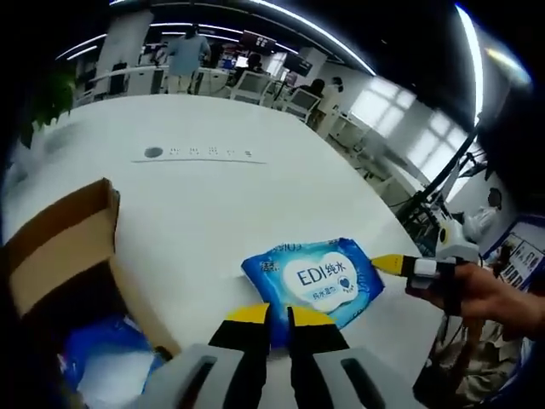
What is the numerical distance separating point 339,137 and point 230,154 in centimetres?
394.5

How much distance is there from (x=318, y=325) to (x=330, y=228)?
0.267 metres

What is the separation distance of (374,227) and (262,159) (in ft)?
1.065

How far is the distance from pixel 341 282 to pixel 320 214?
0.173 metres

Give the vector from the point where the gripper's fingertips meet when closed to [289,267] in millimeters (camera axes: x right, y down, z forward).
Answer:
(12, 1, 69)

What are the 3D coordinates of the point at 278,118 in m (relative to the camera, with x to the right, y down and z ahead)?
(-0.010, -0.470, 0.727)

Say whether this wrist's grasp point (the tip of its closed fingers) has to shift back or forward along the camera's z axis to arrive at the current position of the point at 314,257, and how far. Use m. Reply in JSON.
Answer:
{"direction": "forward", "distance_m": 0.093}

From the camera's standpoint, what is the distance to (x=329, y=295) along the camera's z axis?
184mm

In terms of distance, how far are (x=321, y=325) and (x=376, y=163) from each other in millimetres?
2722

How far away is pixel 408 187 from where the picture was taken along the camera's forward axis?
1.454 meters

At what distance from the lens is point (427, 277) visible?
171 millimetres

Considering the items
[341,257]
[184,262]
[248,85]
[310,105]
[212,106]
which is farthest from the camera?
[310,105]

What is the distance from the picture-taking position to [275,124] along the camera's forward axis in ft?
2.094

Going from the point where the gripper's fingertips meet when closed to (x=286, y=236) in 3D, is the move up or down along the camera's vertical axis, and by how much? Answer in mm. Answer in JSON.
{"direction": "up", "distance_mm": 26}

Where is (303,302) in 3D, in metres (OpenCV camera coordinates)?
(0.024, 0.083, 0.168)

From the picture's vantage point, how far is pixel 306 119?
98.51 inches

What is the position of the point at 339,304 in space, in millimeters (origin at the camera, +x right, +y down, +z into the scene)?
(67, 95, 180)

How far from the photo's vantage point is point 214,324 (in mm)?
153

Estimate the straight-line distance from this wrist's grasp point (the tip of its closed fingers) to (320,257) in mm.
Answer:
109

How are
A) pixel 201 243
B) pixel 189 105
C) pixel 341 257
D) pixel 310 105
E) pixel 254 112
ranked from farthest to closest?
1. pixel 310 105
2. pixel 254 112
3. pixel 189 105
4. pixel 341 257
5. pixel 201 243

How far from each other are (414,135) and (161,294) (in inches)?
177.03

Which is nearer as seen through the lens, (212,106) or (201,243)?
(201,243)

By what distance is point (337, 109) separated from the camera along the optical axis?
285.3 centimetres

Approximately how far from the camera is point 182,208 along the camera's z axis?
0.227 metres

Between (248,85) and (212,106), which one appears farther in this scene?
(248,85)

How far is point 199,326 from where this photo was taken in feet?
0.474
